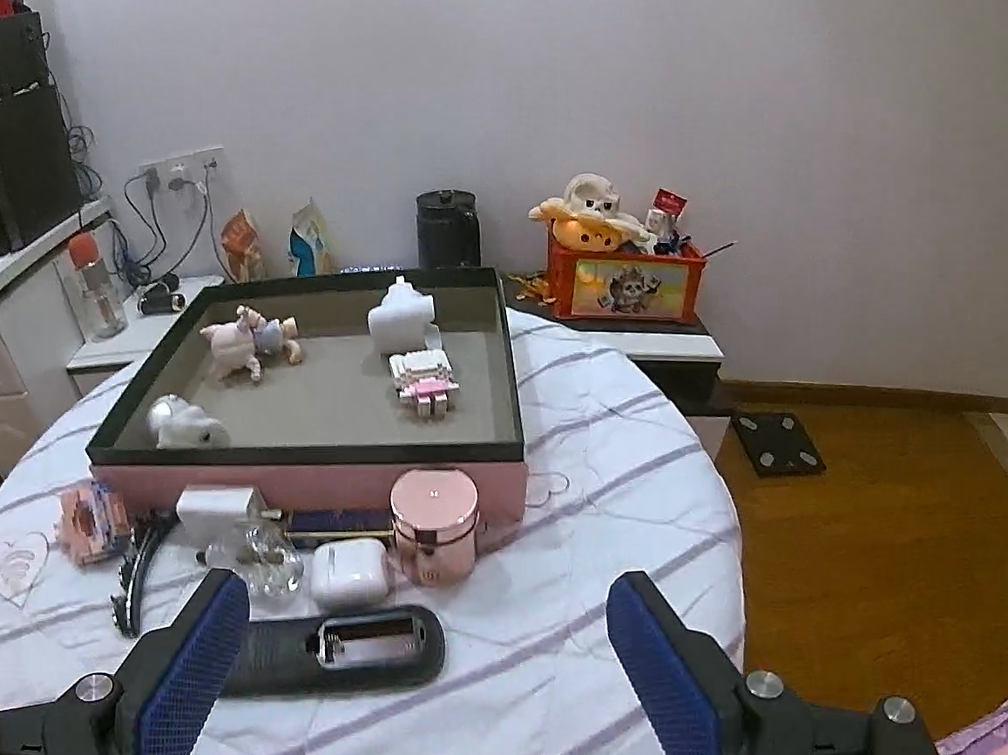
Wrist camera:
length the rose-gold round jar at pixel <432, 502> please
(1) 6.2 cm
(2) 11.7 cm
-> 1
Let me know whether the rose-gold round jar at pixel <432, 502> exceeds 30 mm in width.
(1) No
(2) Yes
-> 2
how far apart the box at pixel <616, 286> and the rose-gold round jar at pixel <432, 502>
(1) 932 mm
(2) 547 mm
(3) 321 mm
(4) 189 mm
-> 1
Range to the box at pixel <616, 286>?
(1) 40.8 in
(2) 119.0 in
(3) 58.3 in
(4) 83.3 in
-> 1
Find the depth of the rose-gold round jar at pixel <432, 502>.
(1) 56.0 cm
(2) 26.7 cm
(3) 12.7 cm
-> 2
